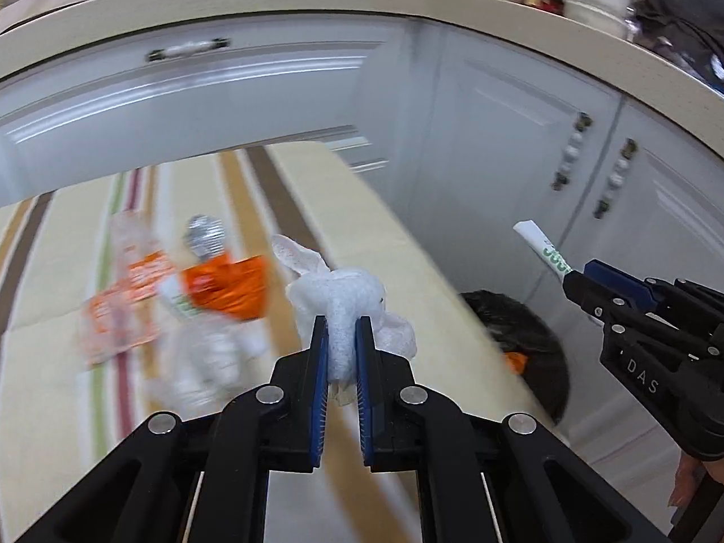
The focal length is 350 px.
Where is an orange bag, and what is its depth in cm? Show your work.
Pixel: (234, 288)
Edge pixels: (221, 311), (227, 253)
Size in pixels = sqrt((227 - 221)^2 + (311 - 253)^2) = 58 px
Actual size: about 3.7 cm
Depth = focal length * actual size / size in pixels = 350 * 3.7 / 58 = 22.3 cm
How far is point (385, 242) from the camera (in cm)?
29.0
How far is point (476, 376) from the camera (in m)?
0.198
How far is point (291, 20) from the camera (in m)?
0.448
